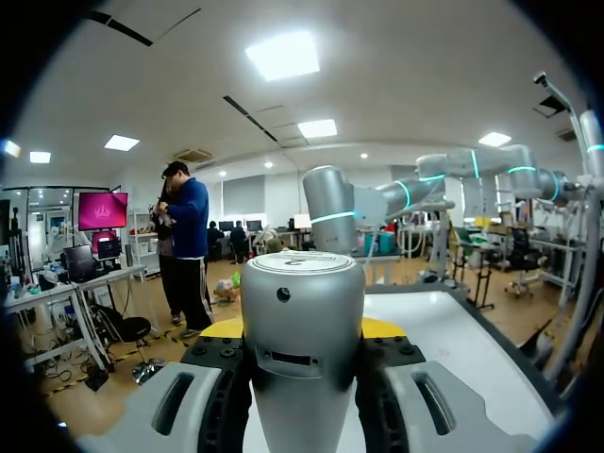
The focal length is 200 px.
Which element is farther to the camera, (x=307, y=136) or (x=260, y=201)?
(x=260, y=201)

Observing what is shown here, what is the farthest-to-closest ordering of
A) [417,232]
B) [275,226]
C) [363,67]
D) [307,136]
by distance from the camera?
[275,226] → [417,232] → [307,136] → [363,67]

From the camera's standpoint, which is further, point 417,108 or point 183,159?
point 183,159

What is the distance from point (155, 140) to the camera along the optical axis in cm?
242.4

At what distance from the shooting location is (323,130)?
319.5cm

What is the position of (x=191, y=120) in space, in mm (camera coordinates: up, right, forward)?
(1661, -1695, 2220)

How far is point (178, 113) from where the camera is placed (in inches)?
76.36

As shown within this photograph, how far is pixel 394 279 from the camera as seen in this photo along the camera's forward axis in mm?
2947

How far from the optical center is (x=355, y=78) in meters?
1.726

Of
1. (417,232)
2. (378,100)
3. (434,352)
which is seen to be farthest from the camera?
(417,232)

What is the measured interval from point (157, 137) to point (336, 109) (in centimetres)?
294.7

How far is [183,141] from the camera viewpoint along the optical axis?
2800 mm

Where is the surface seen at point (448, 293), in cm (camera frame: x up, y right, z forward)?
(-23.8, 55.8, 61.5)

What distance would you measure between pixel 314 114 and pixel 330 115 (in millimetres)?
252

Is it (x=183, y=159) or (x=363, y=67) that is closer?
(x=363, y=67)

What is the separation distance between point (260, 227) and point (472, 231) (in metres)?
5.509

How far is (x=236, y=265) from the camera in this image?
4.748 m

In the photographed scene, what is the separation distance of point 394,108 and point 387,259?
2.260 meters

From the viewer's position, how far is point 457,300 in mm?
541

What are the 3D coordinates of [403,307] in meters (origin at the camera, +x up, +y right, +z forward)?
(-0.248, 0.325, 0.585)

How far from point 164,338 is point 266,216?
4.236m

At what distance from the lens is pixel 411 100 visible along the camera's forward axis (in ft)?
6.579

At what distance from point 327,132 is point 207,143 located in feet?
7.458
